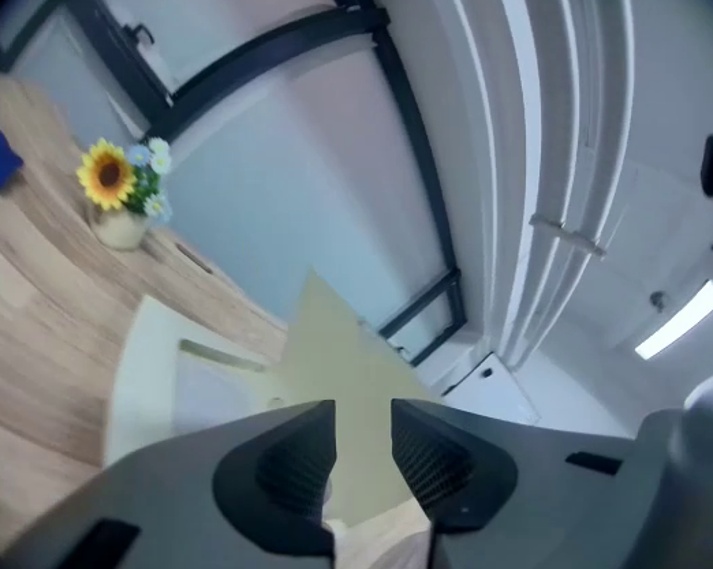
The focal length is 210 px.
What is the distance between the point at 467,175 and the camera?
842 mm

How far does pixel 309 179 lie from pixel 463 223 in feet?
2.916

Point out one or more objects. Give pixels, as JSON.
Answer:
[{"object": "lid", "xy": [336, 347]}]

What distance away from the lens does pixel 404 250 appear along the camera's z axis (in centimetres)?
130.1

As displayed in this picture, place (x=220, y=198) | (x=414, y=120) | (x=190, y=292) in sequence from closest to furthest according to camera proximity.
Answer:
1. (x=190, y=292)
2. (x=220, y=198)
3. (x=414, y=120)

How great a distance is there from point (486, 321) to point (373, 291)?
1.286 m

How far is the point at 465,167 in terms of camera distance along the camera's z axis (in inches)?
32.26

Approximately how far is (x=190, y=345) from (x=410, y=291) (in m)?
1.454

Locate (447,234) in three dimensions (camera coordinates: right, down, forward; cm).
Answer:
(62.1, -35.7, 132.9)

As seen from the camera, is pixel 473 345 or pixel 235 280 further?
pixel 473 345

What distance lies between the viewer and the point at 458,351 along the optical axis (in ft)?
6.631

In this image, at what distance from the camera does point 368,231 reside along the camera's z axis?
111.1 cm

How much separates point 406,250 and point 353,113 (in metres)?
0.828

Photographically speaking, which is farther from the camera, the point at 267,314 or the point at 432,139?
the point at 432,139

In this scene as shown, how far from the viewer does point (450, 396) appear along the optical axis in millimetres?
1836

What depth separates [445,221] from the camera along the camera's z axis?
125.5cm

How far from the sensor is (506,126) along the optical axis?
653mm

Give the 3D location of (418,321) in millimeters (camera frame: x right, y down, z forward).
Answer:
(561, 333, 1788)
